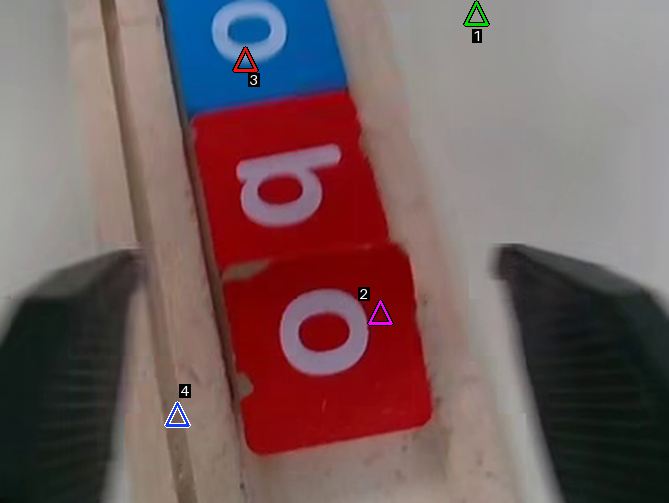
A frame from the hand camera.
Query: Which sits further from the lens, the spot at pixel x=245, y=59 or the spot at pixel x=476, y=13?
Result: the spot at pixel x=476, y=13
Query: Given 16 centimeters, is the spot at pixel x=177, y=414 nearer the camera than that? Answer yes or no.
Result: yes
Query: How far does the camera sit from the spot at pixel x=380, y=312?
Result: 10.8 centimeters
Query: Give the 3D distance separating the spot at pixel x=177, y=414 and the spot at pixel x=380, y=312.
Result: 3.4 centimeters
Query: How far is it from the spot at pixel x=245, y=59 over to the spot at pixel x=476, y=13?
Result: 5.4 centimeters
